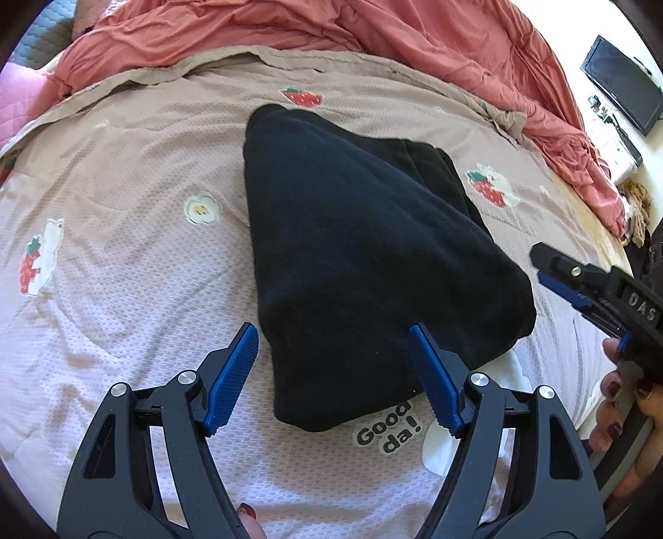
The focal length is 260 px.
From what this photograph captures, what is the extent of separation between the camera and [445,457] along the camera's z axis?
5.29 inches

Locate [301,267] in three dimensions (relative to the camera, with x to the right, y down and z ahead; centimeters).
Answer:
(-1.5, 0.1, 13.0)

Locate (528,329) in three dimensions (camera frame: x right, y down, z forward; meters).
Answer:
(0.147, 0.048, 0.143)

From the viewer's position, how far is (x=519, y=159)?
0.41 meters

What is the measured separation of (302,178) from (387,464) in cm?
19.6

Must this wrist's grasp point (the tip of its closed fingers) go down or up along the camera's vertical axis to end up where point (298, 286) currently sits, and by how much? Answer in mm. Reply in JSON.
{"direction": "up", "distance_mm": 24}

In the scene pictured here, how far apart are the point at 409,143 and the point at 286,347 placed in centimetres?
20.8

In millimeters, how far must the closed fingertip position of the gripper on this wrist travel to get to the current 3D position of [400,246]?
59

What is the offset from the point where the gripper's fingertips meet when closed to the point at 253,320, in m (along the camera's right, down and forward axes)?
(-0.051, 0.002, 0.032)

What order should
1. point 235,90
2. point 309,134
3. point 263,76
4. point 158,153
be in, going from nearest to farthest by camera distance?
point 309,134 < point 158,153 < point 235,90 < point 263,76

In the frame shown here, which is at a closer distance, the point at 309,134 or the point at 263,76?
the point at 309,134

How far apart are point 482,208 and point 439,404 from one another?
0.28 meters

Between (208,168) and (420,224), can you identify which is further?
(208,168)

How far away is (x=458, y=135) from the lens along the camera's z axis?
0.36 metres

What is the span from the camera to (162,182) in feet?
0.64

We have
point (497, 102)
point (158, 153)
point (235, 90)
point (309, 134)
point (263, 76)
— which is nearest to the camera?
point (309, 134)

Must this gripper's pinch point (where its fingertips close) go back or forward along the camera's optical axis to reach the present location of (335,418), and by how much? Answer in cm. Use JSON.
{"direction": "back", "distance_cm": 2.1}

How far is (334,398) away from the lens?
111 mm

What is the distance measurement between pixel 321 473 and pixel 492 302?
155 millimetres

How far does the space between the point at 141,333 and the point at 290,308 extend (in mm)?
115

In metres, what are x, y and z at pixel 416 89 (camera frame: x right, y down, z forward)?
(0.161, -0.329, 0.378)

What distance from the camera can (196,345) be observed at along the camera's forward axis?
14.4 cm

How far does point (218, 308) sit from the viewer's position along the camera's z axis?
0.526 ft

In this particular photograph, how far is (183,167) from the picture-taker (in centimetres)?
20.9

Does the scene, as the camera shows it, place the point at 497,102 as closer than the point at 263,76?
No

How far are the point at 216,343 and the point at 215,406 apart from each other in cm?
9.4

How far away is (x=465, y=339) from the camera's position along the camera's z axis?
0.14 m
